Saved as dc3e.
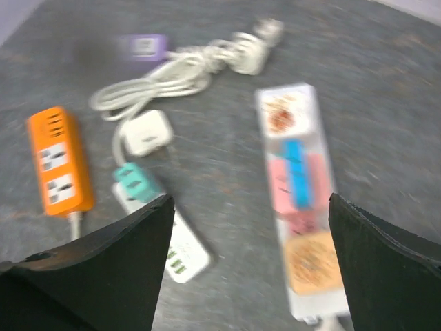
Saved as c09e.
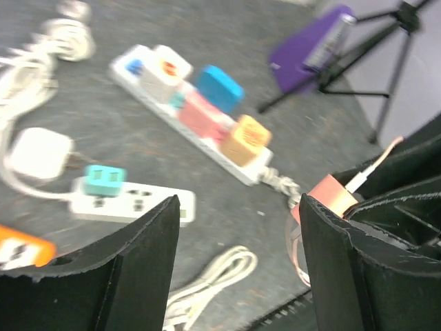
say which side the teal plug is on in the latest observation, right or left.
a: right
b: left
b
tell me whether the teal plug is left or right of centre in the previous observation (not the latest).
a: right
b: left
b
